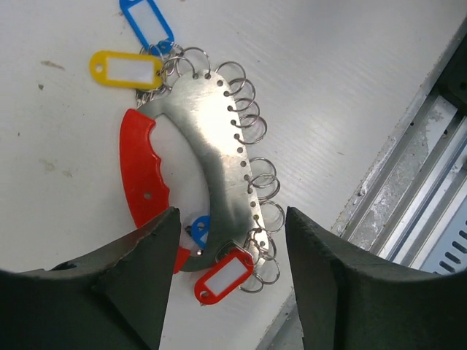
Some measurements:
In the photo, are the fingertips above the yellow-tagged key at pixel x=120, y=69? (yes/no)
No.
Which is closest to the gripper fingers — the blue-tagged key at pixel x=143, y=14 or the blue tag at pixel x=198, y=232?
The blue tag — that one's closer.
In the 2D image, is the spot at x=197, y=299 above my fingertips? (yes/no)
No.
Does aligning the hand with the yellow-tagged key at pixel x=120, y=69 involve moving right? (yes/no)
no
